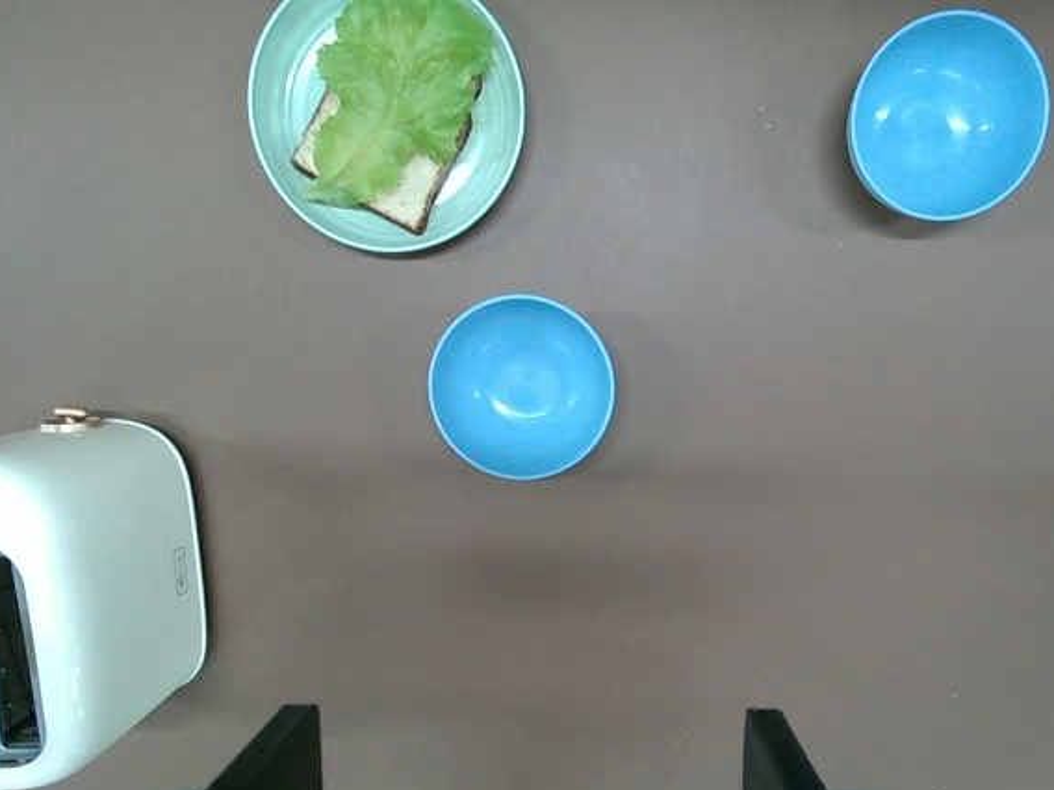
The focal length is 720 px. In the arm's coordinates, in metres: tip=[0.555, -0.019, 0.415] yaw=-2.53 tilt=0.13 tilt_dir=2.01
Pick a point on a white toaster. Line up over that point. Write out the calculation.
White toaster: pixel (95, 629)
Spot straight below the gripper: (578, 426)
Offset right in the image ≈ -0.316 m
Offset up in the image ≈ -0.109 m
Image right, in the arm's axes = (cos(yaw), sin(yaw)) = (cos(-2.53), sin(-2.53)) = (-0.819, -0.574)
Image up, in the arm's axes = (-sin(yaw), cos(yaw)) = (0.574, -0.819)
Move = offset right × image right + offset up × image up = -0.316 × (-0.819, -0.574) + (-0.109) × (0.574, -0.819) = (0.196, 0.271) m
Goal = tip + move = (0.555, -0.019) + (0.196, 0.271) = (0.751, 0.252) m
Length of the move = √(0.196² + 0.271²) = 0.334 m
Already lined up (within 0.02 m)? 0.334 ≥ 0.02, so no
